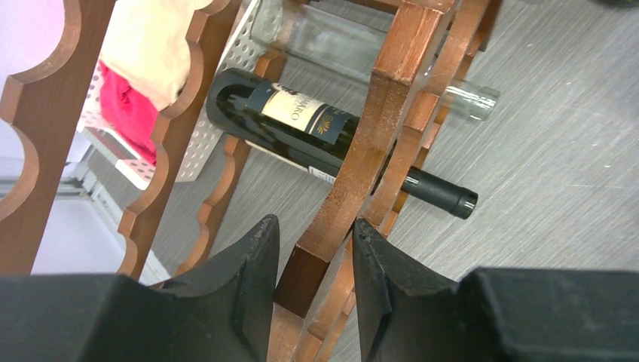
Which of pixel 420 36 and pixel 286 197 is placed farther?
pixel 286 197

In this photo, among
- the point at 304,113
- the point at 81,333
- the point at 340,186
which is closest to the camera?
the point at 81,333

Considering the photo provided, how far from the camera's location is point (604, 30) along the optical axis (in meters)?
0.30

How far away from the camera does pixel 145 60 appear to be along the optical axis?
1.178 feet

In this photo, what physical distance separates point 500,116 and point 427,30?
27.1 centimetres

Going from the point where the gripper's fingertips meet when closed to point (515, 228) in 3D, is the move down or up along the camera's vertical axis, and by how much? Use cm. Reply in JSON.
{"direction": "down", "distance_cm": 2.8}

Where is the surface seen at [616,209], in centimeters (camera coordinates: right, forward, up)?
(27.6, 29.9, -2.4)

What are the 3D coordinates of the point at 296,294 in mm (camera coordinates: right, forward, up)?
(-9, 126, -43)

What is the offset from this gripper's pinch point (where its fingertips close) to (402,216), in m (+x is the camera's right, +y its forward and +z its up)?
(0.096, 0.216, -0.020)

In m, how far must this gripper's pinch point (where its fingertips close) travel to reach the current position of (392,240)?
0.24

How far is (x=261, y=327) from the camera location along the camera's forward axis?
0.321 ft

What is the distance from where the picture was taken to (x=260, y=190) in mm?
429

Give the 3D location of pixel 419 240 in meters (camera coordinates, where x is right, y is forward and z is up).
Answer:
(0.111, 0.360, -0.064)

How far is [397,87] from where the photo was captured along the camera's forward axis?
113mm

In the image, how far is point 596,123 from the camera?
0.30m

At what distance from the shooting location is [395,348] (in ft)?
0.20

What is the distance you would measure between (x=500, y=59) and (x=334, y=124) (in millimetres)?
203

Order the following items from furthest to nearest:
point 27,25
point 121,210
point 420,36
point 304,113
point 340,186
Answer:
point 121,210 > point 27,25 > point 304,113 > point 340,186 > point 420,36

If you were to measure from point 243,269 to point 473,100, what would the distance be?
28.7 centimetres

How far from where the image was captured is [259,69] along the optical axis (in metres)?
0.37

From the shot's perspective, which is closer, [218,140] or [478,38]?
[478,38]

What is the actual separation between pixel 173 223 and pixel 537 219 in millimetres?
461

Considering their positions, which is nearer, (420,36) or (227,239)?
(420,36)

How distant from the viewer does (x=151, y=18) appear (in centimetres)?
35.9

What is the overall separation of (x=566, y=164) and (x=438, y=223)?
0.436 ft

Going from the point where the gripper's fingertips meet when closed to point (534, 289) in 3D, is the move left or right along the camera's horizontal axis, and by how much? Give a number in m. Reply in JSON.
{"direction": "right", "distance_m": 0.024}

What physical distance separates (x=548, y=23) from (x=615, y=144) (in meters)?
0.13
